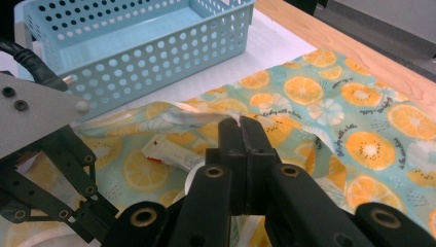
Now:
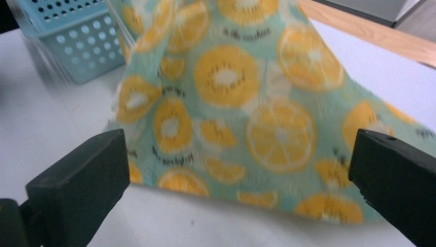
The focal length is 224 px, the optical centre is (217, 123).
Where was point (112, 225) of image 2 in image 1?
out of view
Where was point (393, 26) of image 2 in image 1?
out of view
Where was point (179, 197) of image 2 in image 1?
out of view
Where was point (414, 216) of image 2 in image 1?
on the gripper
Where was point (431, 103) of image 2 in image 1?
out of view
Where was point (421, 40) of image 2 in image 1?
out of view
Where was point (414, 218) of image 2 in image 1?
on the gripper
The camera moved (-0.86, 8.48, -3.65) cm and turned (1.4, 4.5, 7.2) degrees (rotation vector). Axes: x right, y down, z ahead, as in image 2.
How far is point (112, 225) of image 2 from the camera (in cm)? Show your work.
Same point in image 1: out of view, so can't triangulate
Estimated depth ≈ 19.5 cm
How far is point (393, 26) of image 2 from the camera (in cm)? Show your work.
Same point in image 1: out of view, so can't triangulate
Estimated depth ≈ 135.7 cm
